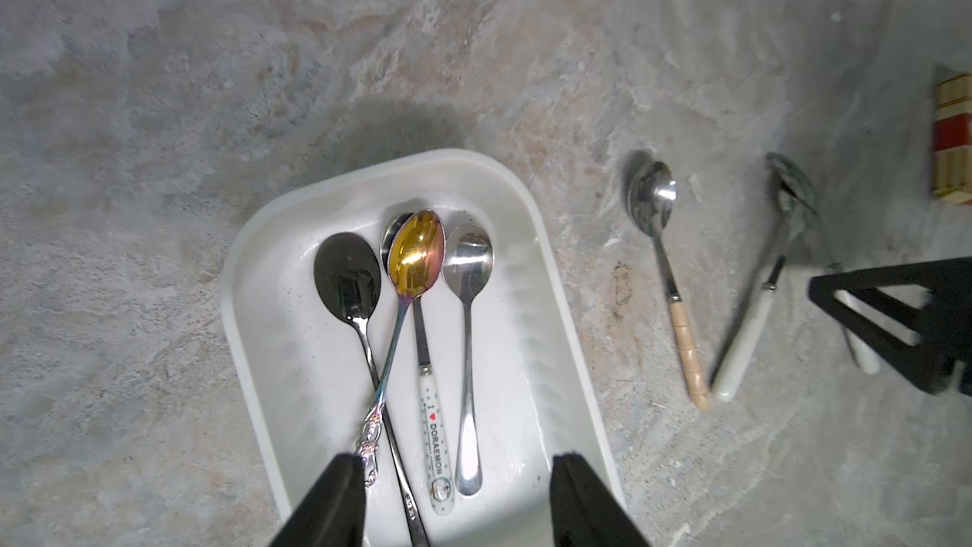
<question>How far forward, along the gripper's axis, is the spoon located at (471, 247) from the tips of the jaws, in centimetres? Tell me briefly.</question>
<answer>Roughly 16.1 cm ahead of the tips.</answer>
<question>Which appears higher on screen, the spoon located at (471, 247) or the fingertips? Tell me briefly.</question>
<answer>In the 2D image, the spoon located at (471, 247) appears higher than the fingertips.</answer>
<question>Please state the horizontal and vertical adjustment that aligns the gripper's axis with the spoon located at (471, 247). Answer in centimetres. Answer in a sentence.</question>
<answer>Move 0.8 cm right and 2.4 cm down.</answer>
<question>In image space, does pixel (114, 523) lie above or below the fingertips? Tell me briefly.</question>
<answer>In the photo, pixel (114, 523) is below the fingertips.</answer>
